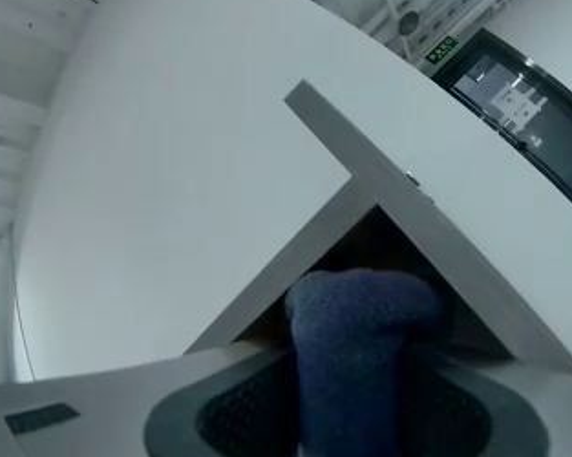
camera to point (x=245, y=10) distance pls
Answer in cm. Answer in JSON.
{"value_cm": 33.2}
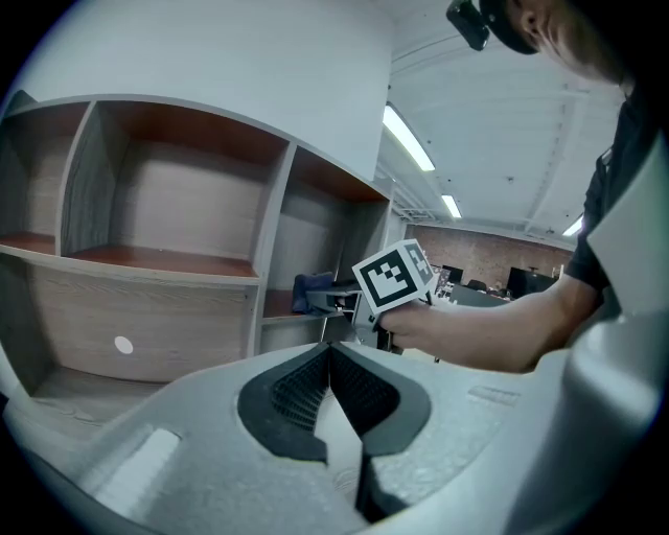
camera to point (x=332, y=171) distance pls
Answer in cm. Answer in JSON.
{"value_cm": 27.1}
